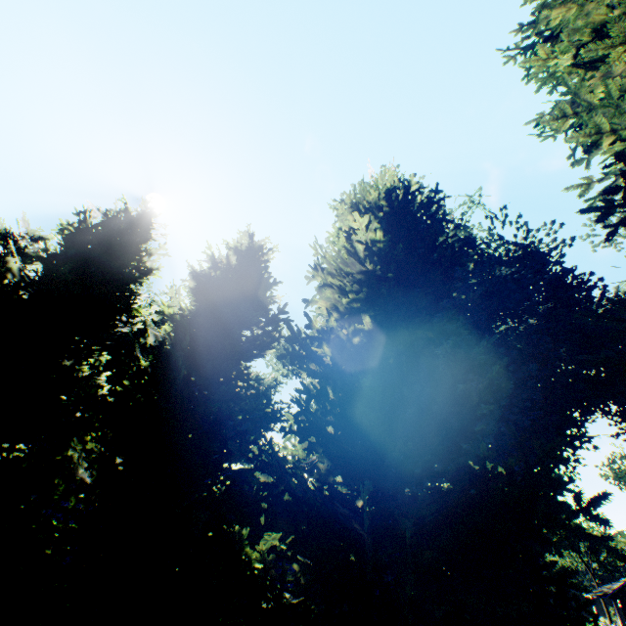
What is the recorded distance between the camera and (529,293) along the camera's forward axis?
1788 centimetres

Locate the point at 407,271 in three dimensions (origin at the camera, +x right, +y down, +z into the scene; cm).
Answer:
(254, -112, 842)

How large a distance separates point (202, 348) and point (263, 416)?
2681 mm

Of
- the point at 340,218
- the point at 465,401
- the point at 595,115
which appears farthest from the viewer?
the point at 340,218

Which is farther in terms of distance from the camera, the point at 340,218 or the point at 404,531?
the point at 340,218

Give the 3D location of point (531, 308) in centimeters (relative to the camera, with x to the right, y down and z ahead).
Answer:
(1432, -29, 2050)

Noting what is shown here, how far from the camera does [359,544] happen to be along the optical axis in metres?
4.61

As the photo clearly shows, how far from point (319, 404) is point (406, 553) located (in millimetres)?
3546

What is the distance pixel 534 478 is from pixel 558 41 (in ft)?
48.4

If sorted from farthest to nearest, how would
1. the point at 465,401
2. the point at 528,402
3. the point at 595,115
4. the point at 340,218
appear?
the point at 528,402
the point at 340,218
the point at 595,115
the point at 465,401

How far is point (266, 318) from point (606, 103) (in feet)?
30.4

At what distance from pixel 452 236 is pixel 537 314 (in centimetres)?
1851

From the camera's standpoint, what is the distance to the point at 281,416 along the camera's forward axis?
32.4 m

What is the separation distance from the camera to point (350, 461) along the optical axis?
6.75 metres

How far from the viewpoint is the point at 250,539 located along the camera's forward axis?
13172 millimetres

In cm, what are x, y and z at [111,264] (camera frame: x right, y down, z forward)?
(-687, -166, 1070)

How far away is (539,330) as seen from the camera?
20.0m

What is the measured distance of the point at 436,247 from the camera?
28.7ft

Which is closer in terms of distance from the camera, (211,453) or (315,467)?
(211,453)

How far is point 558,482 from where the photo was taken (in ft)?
16.8

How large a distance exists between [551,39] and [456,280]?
31.9 ft

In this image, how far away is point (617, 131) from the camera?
6.45m

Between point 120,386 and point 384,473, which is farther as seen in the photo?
point 120,386
